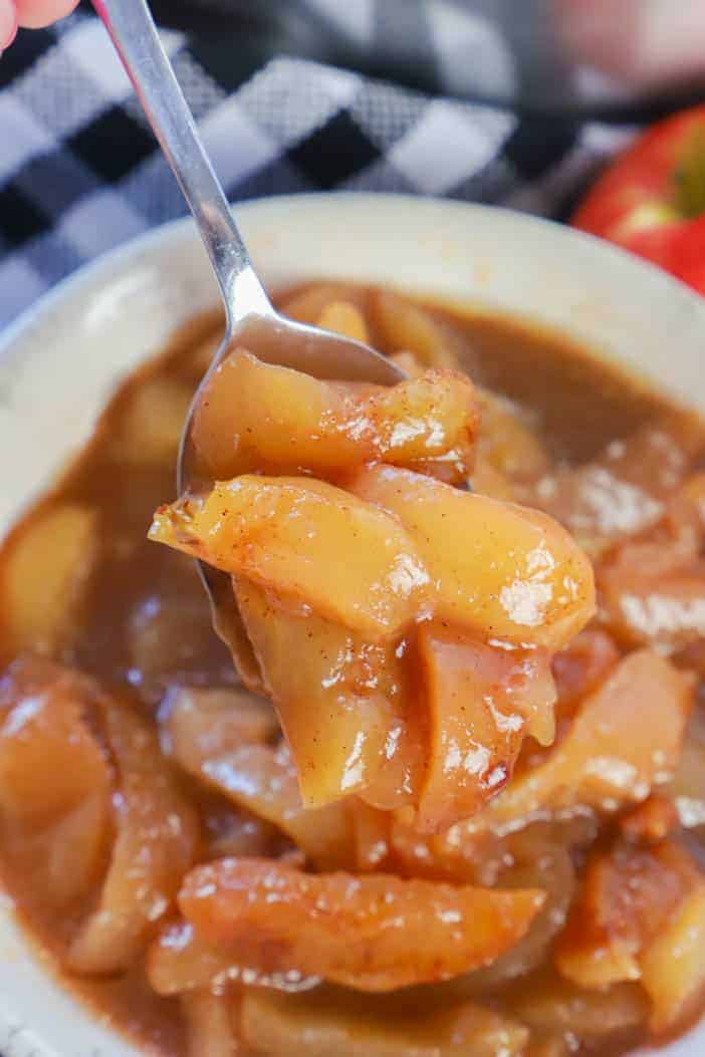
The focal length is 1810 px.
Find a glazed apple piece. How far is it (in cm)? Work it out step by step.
Position in the image: (354, 921)
Opposite edges: (182, 909), (521, 935)
Apparent size = √((521 − 182)² + (935 − 909)²) = 340 px
Physical size ≈ 5.4 cm
Distance from the camera = focal length × physical size / apparent size = 1810 × 5.4 / 340 = 28.7 cm
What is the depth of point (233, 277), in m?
0.299
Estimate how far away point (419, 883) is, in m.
0.289
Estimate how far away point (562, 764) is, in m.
0.301
